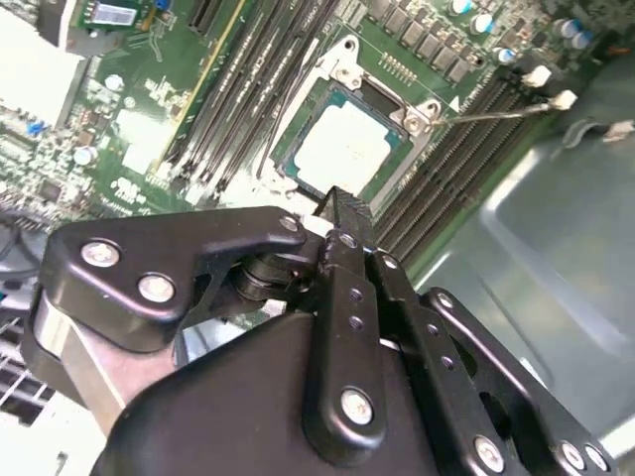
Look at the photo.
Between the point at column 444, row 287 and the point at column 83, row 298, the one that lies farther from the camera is the point at column 444, row 287.
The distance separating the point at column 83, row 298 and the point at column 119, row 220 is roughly 2.1 cm.
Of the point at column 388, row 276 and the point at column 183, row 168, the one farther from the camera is the point at column 183, row 168.
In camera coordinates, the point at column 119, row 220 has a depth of 8.2 cm.
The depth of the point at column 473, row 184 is 23.8 cm.
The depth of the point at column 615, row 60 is 20.6 cm.
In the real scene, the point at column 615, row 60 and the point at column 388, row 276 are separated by 18.9 cm, point to point.
